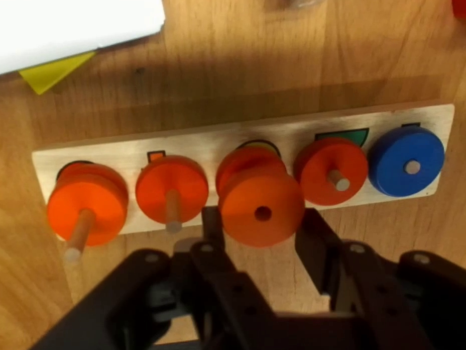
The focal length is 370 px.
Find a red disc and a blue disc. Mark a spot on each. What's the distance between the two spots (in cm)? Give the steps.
Red disc: pixel (320, 168), depth ≈ 18.0 cm
Blue disc: pixel (392, 155), depth ≈ 18.1 cm
Difference across the image ≈ 3.7 cm
Depth difference = 18.1 − 18.0 = 0.1 cm
Straight-line distance = √(difference across the image² + depth difference²) = √(3.7² + 0.1²) = 3.7 cm
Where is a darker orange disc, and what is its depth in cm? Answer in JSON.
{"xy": [237, 164], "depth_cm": 17.4}
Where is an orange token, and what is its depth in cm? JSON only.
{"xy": [244, 215], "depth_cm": 15.9}
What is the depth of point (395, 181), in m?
0.188
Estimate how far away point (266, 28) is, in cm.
17.2
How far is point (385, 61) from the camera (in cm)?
18.3
